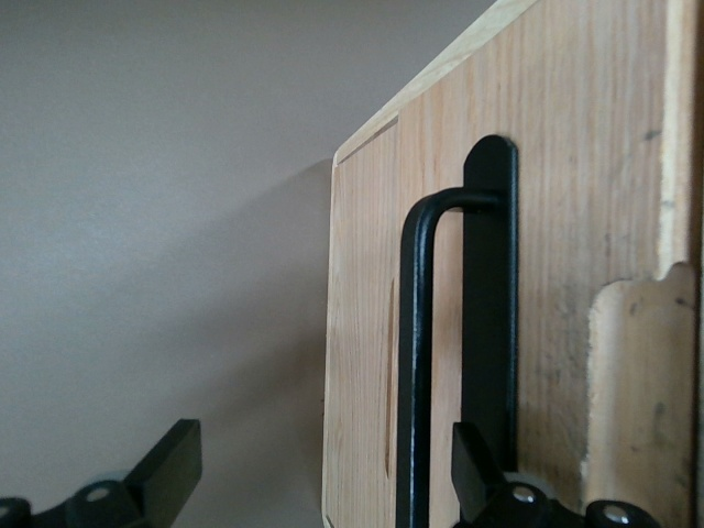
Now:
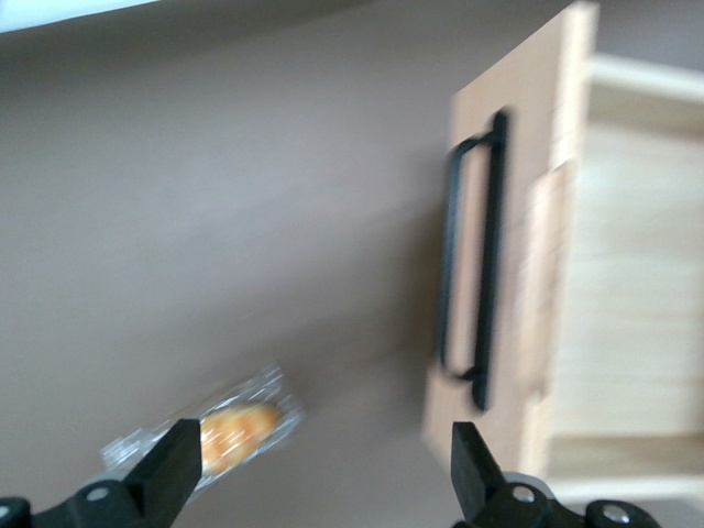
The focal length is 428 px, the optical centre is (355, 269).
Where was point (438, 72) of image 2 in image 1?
[135, 68]
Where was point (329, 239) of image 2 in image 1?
out of view
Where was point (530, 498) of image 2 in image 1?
on the gripper
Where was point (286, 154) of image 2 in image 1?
out of view
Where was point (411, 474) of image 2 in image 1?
out of view
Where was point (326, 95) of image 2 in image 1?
out of view
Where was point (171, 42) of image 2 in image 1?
out of view
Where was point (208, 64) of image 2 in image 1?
out of view
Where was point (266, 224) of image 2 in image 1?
out of view
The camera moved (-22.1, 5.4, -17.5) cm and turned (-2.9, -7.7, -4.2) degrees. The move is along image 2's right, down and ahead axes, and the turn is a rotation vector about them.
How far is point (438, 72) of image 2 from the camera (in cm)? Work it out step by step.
In image 1: (135, 68)
Lens distortion: small
With the camera's turn undone = (135, 68) rotated by (2.9, 7.7, 4.2) degrees = (214, 40)
Parallax in x = 214 - 438 = -224 px
Pixels from centre = 214 - 355 = -141 px
Depth = (focal length · move right - pixels from centre · move ahead) / parallax = (428 · (-22.1) - (-141) · (-17.5)) / (-224) = (-9458.8 - 2467.5) / (-224) = -11926.3 / (-224) = 53.2 cm
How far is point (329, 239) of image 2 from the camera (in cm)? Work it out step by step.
In image 1: out of view, so can't triangulate
Depth by eye ≈ 51.5 cm
